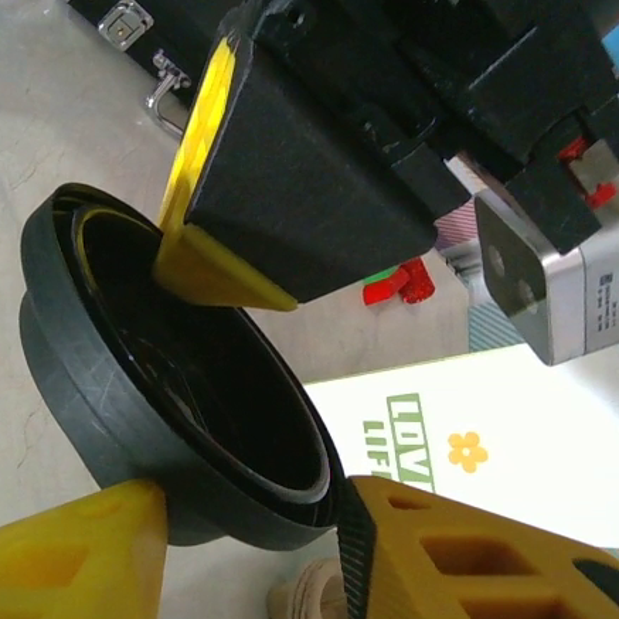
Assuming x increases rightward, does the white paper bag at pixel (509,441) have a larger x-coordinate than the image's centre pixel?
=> yes
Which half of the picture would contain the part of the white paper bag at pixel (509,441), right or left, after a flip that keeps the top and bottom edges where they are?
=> left
